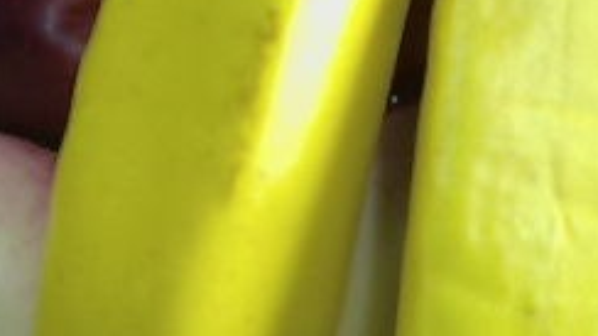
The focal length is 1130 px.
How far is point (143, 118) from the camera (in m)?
0.147
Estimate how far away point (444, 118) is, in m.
0.144
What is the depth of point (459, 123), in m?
0.143
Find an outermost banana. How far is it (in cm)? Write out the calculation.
Position in the image: (238, 62)
Opposite edges: (66, 136), (366, 170)
Apparent size = √((366 - 66)² + (170 - 136)²) = 302 px
Actual size ≈ 4.1 cm
Depth = focal length × actual size / apparent size = 1130 × 4.1 / 302 = 15.3 cm
